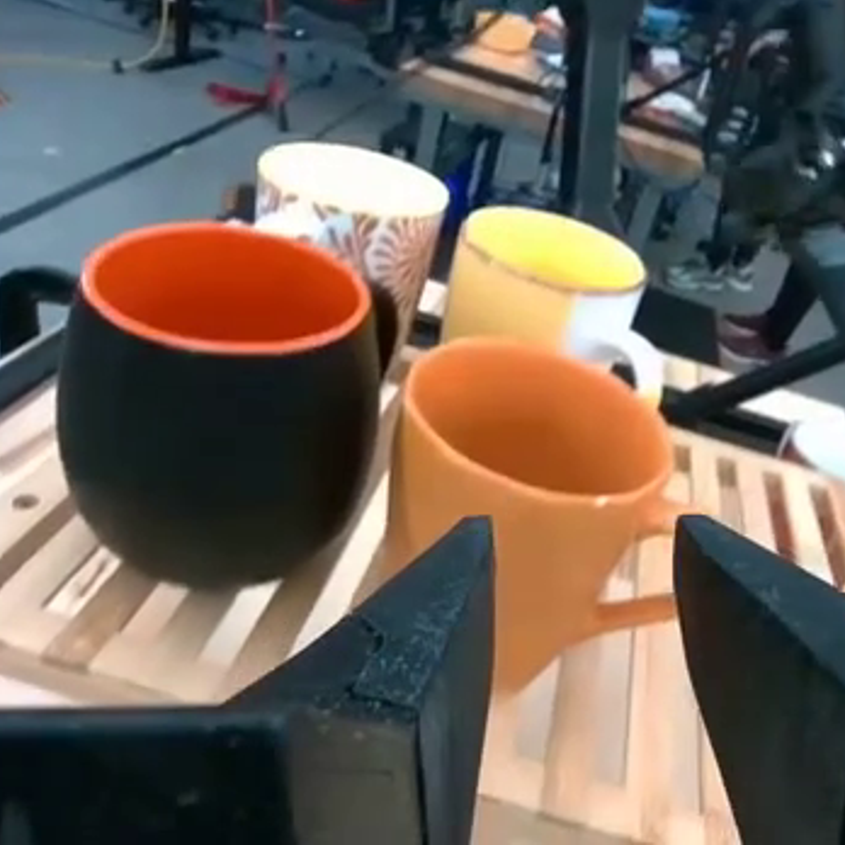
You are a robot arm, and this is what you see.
Which is safer from a crop that removes the bottom part of the photo, the yellow-sided mug @ (559, 309) or the handle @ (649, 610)?
(A) the handle
(B) the yellow-sided mug
(B)
Suppose a leash fixed at the camera lets a toy go as far as the yellow-sided mug @ (559, 309) at most. Could the toy get to the dark mug @ (229, 350)?
(A) yes
(B) no
(A)
Were the handle swapped with the dark mug @ (229, 350), would the handle move toward the left side of the frame?
(A) no
(B) yes
(B)
Counting objects from the left edge of the photo, would the yellow-sided mug @ (559, 309) be counted before the dark mug @ (229, 350)?
(A) no
(B) yes
(A)
